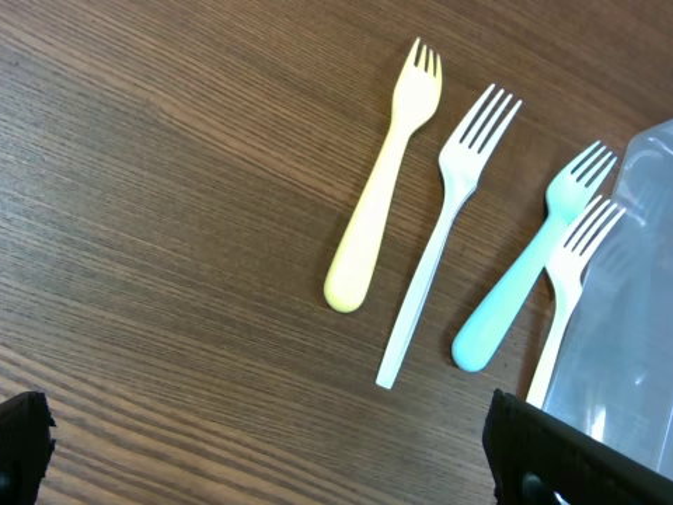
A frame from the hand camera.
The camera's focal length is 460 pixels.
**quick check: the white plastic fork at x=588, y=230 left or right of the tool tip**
right

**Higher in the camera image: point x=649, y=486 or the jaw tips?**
the jaw tips

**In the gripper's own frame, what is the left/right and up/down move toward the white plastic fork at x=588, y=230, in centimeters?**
right: 19.1 and down: 3.5

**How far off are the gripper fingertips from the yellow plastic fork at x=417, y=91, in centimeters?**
20.9

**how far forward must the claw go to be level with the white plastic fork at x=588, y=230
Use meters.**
0.179

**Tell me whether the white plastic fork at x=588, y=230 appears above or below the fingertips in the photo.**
above

